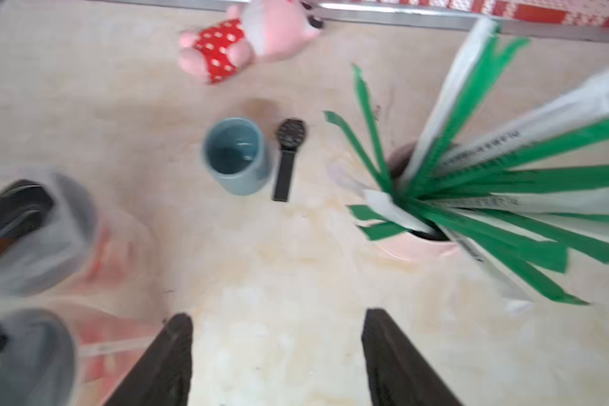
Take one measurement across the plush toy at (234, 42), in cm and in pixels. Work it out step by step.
Actual span ≈ 19.6 cm
Edges: (181, 67), (312, 8)
Apparent span = √((312 - 181)² + (67 - 8)²) = 144 px
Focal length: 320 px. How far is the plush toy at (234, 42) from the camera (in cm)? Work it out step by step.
Distance from the camera = focal length · actual span / apparent span = 320 · 19.6 / 144 = 43.6 cm
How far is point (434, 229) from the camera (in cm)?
28.2
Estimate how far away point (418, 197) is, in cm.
31.3
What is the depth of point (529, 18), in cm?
49.0
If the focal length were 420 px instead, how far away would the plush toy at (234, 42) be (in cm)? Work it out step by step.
Distance from the camera = focal length · actual span / apparent span = 420 · 19.6 / 144 = 57.2 cm
